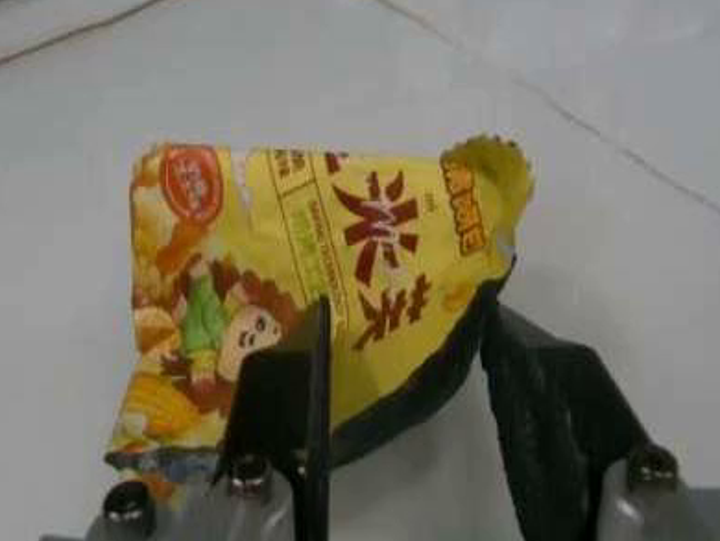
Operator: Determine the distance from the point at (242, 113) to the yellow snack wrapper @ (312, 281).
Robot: roughly 105 millimetres
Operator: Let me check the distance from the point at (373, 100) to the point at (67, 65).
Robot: roughly 170 millimetres
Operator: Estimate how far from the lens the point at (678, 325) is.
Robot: roughly 137 millimetres
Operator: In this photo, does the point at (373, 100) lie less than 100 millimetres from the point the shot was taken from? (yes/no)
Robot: no
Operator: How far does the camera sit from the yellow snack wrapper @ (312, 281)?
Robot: roughly 140 millimetres
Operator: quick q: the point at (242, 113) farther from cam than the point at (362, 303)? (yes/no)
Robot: yes
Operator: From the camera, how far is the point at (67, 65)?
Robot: roughly 291 millimetres
